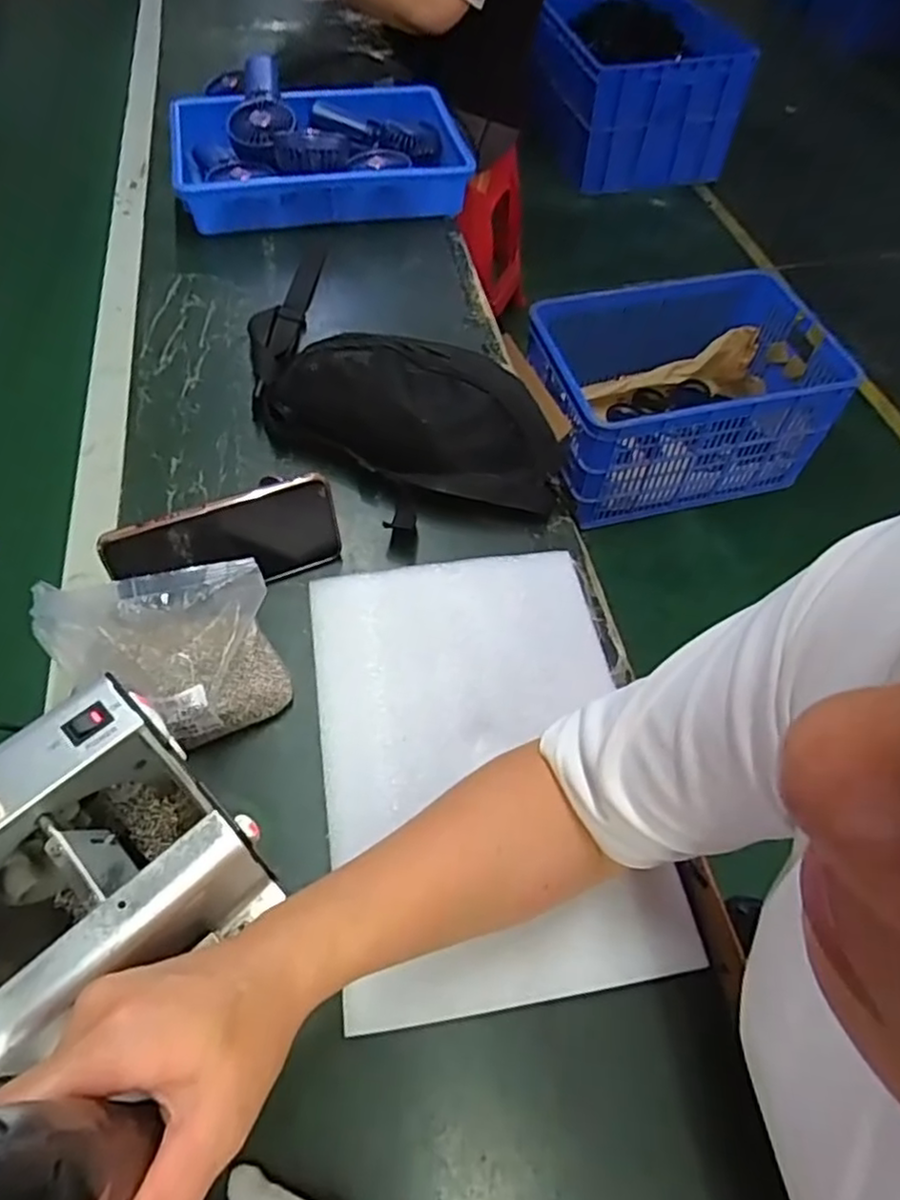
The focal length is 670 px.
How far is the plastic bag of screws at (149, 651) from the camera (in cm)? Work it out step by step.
Endpoints: (46, 654), (278, 654)
Actual size ~ 15.5 cm
Apparent size = 278 - 46 = 232 px
Depth = focal length * actual size / apparent size = 670 * 15.5 / 232 = 44.8 cm
